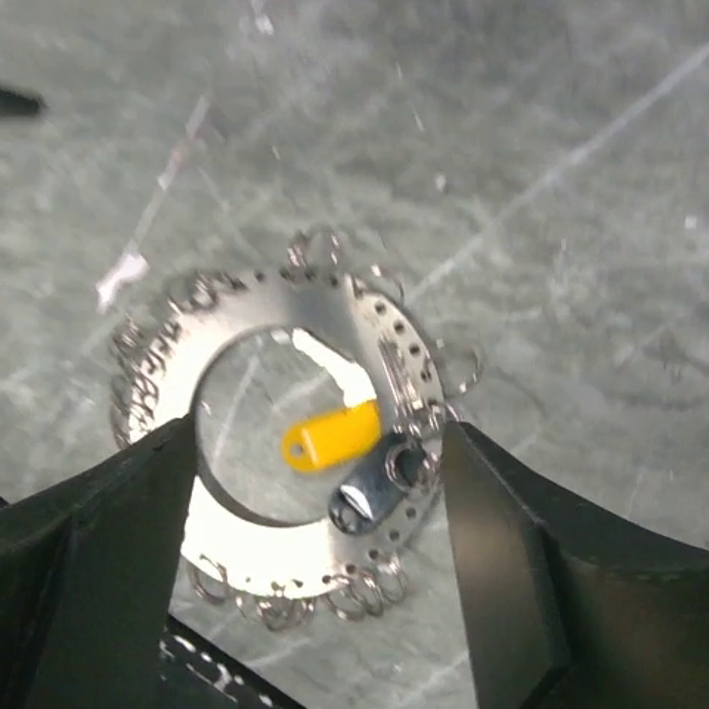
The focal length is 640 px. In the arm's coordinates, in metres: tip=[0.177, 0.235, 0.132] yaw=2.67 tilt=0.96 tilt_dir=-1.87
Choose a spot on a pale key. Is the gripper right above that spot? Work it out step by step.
Pale key: at (337, 371)
Spot straight below the gripper: (403, 415)
Gap right in the picture: about -0.028 m
Gap up in the picture: about 0.019 m
Picture right, in the arm's axes = (cos(yaw), sin(yaw)) = (cos(2.67), sin(2.67)) = (-0.891, 0.454)
Picture up, in the arm's axes = (-sin(yaw), cos(yaw)) = (-0.454, -0.891)
Move = gap right * picture right + gap up * picture up = -0.028 * (-0.891, 0.454) + 0.019 * (-0.454, -0.891) = (0.016, -0.030) m
Goal = tip + move = (0.177, 0.235) + (0.016, -0.030) = (0.193, 0.205) m
Length of the move = sqrt(0.016^2 + (-0.030)^2) = 0.034 m
Lined up (within 0.02 m)? 0.034 >= 0.02, so no
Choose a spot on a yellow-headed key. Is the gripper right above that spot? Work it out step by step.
Yellow-headed key: at (330, 436)
Spot straight below the gripper: (403, 415)
Gap right in the picture: about -0.029 m
Gap up in the picture: about -0.008 m
Picture right, in the arm's axes = (cos(yaw), sin(yaw)) = (cos(2.67), sin(2.67)) = (-0.891, 0.454)
Picture up, in the arm's axes = (-sin(yaw), cos(yaw)) = (-0.454, -0.891)
Move = gap right * picture right + gap up * picture up = -0.029 * (-0.891, 0.454) + (-0.008) * (-0.454, -0.891) = (0.029, -0.006) m
Goal = tip + move = (0.177, 0.235) + (0.029, -0.006) = (0.206, 0.229) m
Length of the move = sqrt(0.029^2 + (-0.006)^2) = 0.030 m
Lined up (within 0.02 m)? 0.030 >= 0.02, so no
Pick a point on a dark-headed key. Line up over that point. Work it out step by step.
Dark-headed key: at (378, 485)
Spot straight below the gripper: (403, 415)
Gap right in the picture: about -0.009 m
Gap up in the picture: about -0.028 m
Picture right, in the arm's axes = (cos(yaw), sin(yaw)) = (cos(2.67), sin(2.67)) = (-0.891, 0.454)
Picture up, in the arm's axes = (-sin(yaw), cos(yaw)) = (-0.454, -0.891)
Move = gap right * picture right + gap up * picture up = -0.009 * (-0.891, 0.454) + (-0.028) * (-0.454, -0.891) = (0.021, 0.021) m
Goal = tip + move = (0.177, 0.235) + (0.021, 0.021) = (0.198, 0.256) m
Length of the move = sqrt(0.021^2 + 0.021^2) = 0.030 m
Already lined up (within 0.02 m)? 0.030 >= 0.02, so no
